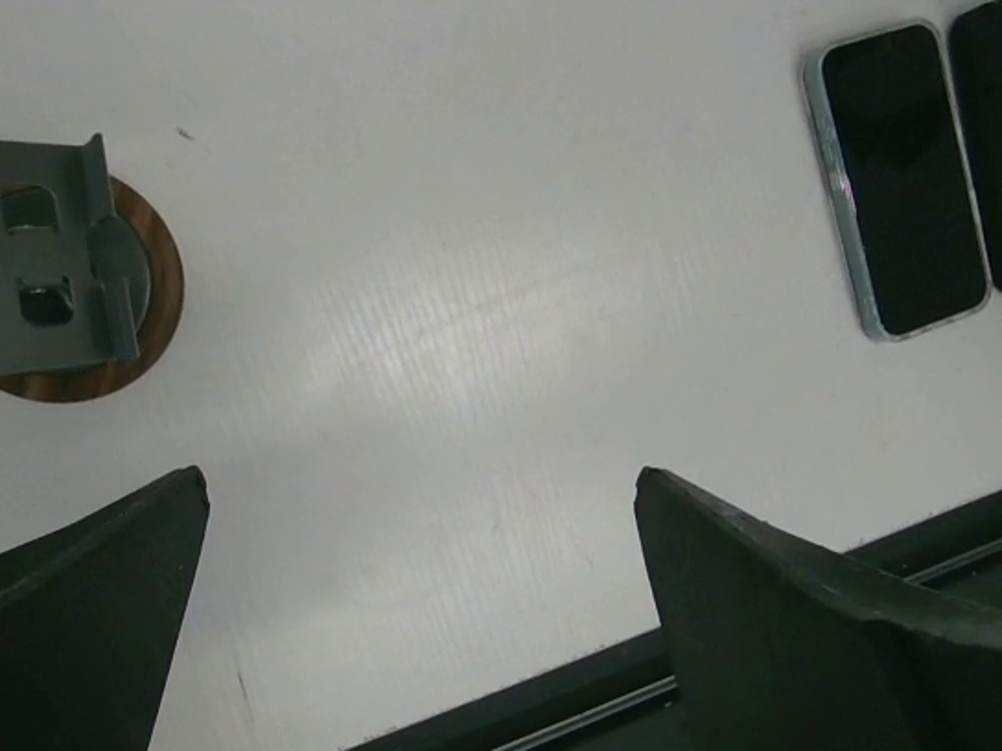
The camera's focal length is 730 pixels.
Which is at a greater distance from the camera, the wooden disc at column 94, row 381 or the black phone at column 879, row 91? Out of the wooden disc at column 94, row 381 and the black phone at column 879, row 91, the one further from the camera is the black phone.
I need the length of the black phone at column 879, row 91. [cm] A ruler laid along the black phone at column 879, row 91 would read about 14.6 centimeters.
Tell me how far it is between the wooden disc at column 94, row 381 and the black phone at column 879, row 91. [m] The wooden disc at column 94, row 381 and the black phone at column 879, row 91 are 0.386 meters apart.
